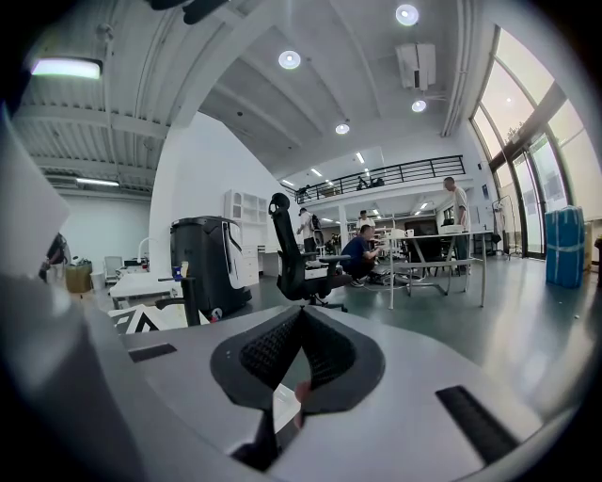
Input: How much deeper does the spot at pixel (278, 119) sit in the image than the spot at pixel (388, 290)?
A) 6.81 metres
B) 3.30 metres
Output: B) 3.30 metres
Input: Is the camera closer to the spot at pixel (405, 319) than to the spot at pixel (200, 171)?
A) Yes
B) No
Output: A) Yes
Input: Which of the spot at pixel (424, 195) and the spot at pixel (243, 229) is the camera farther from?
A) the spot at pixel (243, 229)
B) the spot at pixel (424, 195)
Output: B) the spot at pixel (424, 195)
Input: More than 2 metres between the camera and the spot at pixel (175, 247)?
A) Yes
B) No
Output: B) No
